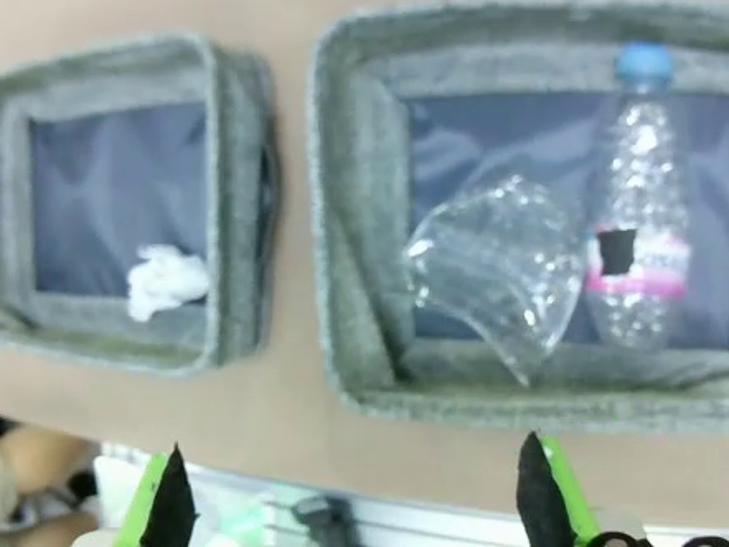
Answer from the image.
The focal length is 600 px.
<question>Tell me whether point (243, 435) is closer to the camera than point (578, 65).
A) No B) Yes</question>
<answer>A</answer>
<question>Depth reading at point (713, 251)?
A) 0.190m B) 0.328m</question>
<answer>B</answer>
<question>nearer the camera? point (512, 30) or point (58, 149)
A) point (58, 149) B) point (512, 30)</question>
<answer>B</answer>
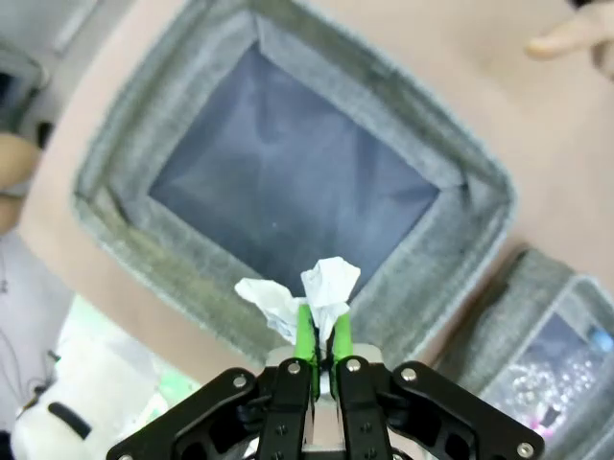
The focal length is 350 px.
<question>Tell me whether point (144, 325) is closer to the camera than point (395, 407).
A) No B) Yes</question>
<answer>A</answer>
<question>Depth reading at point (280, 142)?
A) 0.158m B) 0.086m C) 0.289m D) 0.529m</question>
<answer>C</answer>
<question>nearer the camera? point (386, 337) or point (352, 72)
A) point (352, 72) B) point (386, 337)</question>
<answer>A</answer>
